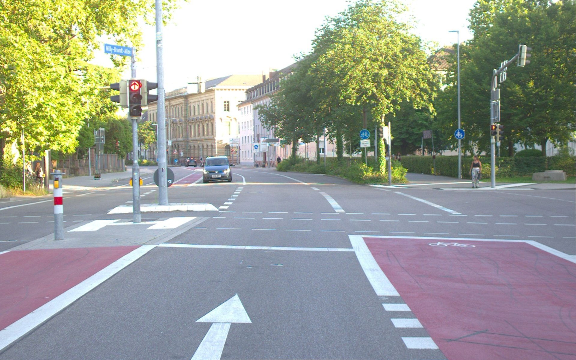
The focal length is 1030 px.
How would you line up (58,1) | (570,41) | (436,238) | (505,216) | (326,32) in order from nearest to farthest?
(436,238)
(505,216)
(58,1)
(570,41)
(326,32)

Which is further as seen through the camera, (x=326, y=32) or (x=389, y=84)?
(x=326, y=32)

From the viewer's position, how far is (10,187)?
4287 centimetres

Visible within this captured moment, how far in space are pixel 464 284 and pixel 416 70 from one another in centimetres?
4178

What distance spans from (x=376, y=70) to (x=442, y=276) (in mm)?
43389

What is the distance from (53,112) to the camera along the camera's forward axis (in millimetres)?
51371

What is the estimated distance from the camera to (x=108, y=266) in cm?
1393

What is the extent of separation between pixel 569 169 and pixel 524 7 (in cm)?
1014

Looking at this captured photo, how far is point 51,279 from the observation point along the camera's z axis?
12.7 m

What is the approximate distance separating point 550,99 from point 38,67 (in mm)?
29909

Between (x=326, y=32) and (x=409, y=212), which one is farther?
(x=326, y=32)

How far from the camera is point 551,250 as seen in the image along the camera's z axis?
17911 mm

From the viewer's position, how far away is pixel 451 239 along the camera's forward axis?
19676 mm

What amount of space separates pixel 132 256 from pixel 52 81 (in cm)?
2979

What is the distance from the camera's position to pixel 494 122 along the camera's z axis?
59.6 m

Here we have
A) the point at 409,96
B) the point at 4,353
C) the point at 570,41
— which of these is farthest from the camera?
the point at 570,41

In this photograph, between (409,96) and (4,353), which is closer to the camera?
(4,353)

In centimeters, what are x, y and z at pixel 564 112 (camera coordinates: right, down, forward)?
(1512, -345, 5579)

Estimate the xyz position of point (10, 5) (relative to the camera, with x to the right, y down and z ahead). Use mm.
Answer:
(-11315, -6944, 42138)

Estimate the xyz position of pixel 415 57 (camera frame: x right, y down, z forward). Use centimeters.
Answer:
(682, -622, 5399)

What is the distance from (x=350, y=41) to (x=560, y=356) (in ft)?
157

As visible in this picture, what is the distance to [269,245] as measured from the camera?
1748cm

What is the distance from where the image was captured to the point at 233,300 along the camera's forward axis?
35.4 feet
